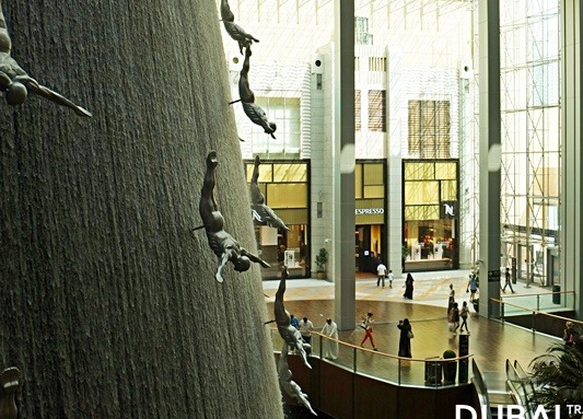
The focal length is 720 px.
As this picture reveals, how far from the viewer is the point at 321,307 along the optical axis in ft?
69.4

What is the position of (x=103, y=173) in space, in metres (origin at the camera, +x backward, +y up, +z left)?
(-3.45, 0.17, 0.90)

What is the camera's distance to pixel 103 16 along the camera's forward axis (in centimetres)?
367

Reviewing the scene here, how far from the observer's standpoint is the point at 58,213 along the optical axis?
3162 mm

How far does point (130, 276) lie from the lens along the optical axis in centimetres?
347

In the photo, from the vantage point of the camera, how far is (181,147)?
13.4 feet

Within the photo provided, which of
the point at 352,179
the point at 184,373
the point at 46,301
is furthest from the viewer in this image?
the point at 352,179

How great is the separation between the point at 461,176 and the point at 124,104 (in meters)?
28.4

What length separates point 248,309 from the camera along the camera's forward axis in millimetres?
4849

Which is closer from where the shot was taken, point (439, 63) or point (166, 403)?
point (166, 403)

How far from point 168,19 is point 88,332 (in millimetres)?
2016

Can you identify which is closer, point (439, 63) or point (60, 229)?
point (60, 229)

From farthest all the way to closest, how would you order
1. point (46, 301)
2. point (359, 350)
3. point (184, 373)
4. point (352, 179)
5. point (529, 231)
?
1. point (529, 231)
2. point (352, 179)
3. point (359, 350)
4. point (184, 373)
5. point (46, 301)

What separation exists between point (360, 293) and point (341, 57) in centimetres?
934

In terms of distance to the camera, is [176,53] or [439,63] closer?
[176,53]

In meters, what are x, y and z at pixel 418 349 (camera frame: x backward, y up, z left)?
(-15.41, -2.97, -2.70)

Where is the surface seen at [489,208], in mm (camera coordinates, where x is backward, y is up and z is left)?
(-19959, 31, -5456)

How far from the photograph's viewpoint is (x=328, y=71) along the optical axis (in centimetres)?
2673

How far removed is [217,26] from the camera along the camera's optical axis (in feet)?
18.6

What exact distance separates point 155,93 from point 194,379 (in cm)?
153

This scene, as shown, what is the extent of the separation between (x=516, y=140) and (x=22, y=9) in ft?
88.4

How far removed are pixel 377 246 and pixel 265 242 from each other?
4.93 metres

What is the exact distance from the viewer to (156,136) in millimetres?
3871
